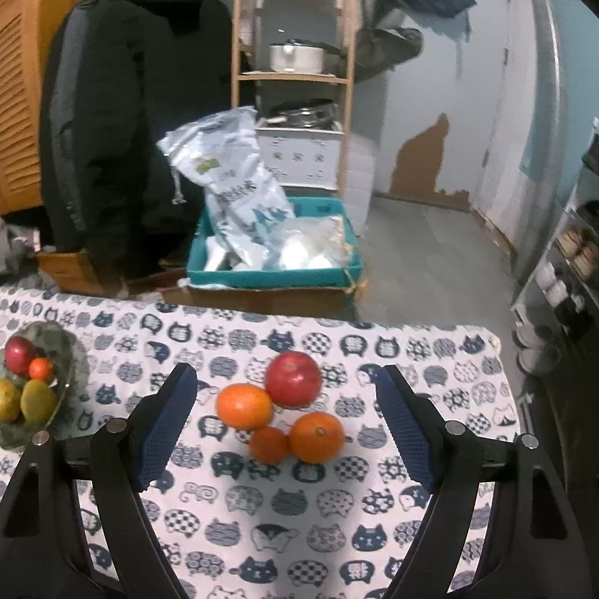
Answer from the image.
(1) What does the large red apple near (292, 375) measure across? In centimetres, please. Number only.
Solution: 6.6
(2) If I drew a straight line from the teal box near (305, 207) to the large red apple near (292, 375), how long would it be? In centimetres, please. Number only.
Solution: 51.7
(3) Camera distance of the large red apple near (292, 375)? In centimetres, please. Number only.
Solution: 31.8
